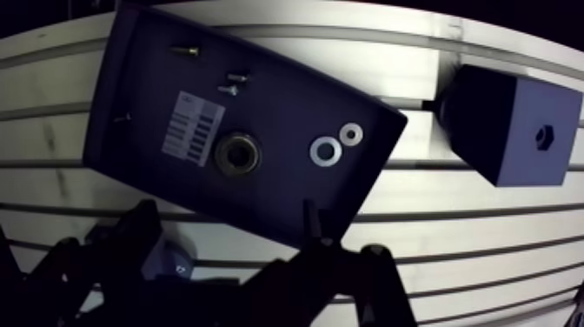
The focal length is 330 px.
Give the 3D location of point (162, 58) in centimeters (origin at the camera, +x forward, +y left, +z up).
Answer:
(21.7, 9.1, 8.2)

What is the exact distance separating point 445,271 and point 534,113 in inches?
7.79

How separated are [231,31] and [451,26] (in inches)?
6.54

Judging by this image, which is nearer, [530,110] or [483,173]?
[530,110]

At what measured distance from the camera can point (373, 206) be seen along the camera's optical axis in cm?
27.5

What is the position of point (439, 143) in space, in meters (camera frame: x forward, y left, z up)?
(0.254, -0.124, 0.024)

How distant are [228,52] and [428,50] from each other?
14.7 cm

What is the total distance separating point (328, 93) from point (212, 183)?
11.2cm

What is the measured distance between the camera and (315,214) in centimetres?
15.1

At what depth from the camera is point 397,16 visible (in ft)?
0.701

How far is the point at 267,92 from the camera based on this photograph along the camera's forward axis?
23.0 cm

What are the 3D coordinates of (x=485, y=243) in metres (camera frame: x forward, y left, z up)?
(0.298, -0.205, -0.074)

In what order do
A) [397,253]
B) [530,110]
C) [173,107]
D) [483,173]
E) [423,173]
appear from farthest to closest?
[397,253]
[423,173]
[173,107]
[483,173]
[530,110]

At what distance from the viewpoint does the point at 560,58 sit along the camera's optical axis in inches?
8.70

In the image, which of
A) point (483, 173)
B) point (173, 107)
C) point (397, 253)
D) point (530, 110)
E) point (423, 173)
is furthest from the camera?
point (397, 253)

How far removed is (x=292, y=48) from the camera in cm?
22.3

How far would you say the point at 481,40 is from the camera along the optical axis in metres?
0.219

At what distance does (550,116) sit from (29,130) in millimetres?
424

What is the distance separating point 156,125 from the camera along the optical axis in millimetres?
236

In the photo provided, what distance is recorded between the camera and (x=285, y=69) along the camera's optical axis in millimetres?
224

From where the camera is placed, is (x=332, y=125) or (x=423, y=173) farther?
(x=423, y=173)

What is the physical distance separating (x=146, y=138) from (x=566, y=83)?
38.5cm

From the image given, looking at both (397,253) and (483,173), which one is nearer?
(483,173)
